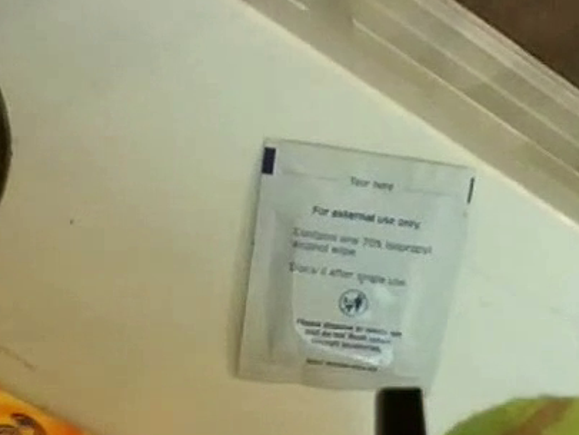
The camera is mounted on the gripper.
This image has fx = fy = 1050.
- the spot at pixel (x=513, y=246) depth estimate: 32.1 cm
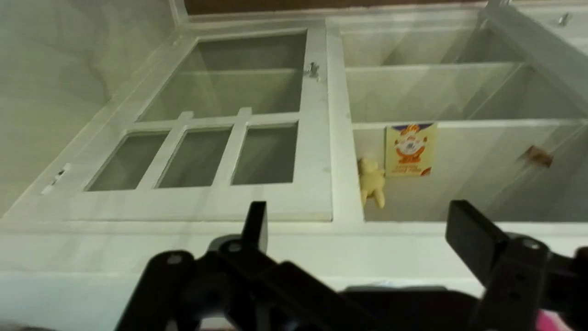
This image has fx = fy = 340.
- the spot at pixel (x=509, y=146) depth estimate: 70.8 cm
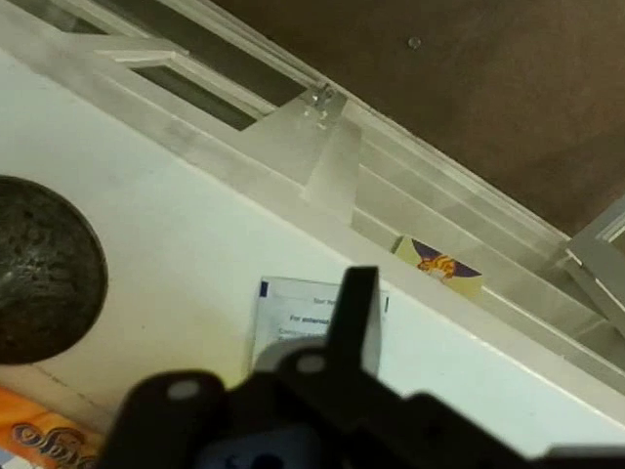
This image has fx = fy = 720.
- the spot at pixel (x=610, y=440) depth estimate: 37.6 cm
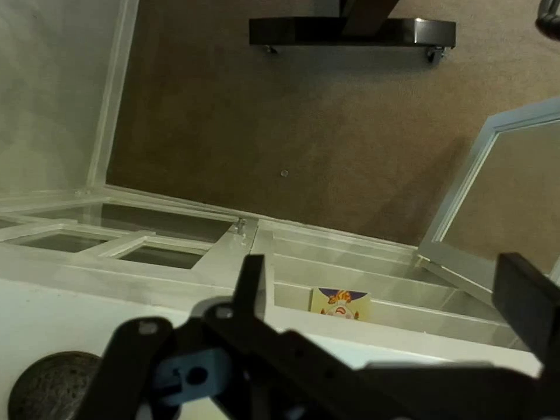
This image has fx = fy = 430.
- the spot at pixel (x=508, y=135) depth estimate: 118.8 cm
